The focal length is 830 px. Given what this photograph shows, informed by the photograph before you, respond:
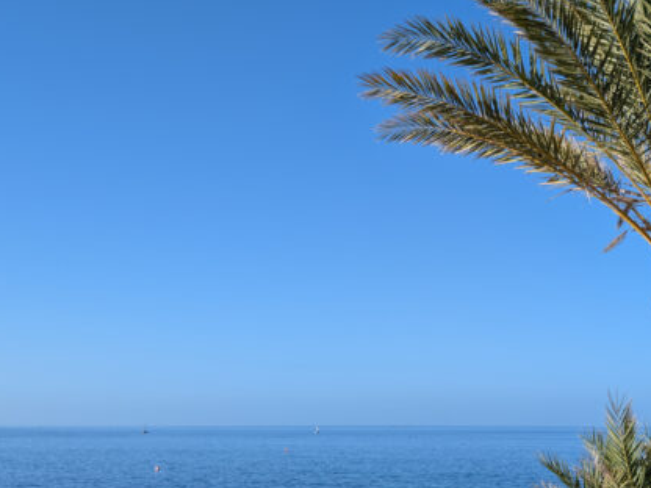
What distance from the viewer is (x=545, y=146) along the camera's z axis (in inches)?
393

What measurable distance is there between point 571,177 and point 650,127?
1168 mm

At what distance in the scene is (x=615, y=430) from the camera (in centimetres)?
913

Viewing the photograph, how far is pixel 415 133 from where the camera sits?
11.1 m

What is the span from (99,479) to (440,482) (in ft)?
97.7

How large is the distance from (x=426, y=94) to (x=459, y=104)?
0.48 metres

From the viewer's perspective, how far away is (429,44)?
10192mm

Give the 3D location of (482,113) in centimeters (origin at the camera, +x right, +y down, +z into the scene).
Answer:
(194, -161, 1008)

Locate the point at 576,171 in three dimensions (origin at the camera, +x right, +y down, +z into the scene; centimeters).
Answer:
(314, -91, 1013)

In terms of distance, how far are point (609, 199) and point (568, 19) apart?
7.45 ft

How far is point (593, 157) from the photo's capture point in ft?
36.8

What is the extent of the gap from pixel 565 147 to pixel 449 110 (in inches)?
60.0

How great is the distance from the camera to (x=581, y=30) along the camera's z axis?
377 inches

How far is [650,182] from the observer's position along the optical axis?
961 centimetres

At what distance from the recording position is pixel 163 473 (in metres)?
82.4

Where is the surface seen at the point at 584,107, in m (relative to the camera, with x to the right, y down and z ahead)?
(3.13, -1.66, 9.81)

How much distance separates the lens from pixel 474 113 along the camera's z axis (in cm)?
1012

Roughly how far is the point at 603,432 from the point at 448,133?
13.8 ft
